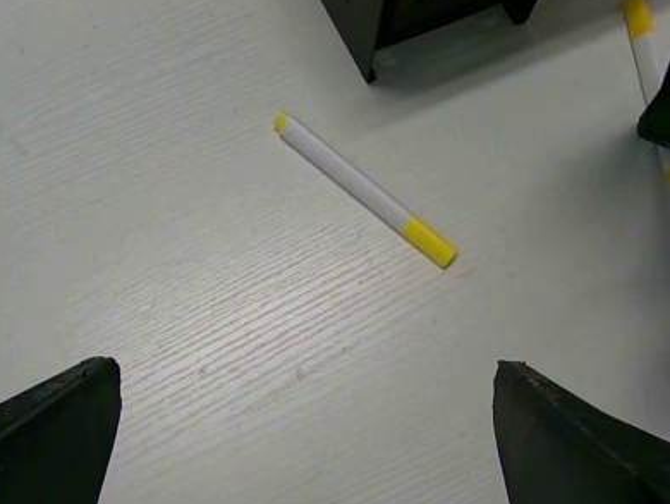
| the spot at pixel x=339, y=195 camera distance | 36.8 cm |
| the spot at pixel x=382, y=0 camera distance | 32.8 cm |
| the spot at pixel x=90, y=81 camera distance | 38.1 cm |
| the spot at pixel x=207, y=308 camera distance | 34.4 cm |
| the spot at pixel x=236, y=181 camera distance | 36.7 cm |
